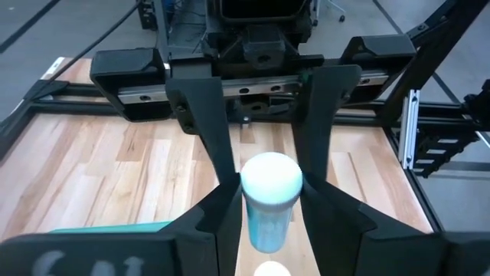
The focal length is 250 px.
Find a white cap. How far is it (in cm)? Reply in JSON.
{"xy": [271, 175], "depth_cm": 10.1}
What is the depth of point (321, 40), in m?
2.513
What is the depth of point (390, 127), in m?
0.554
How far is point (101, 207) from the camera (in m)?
0.379
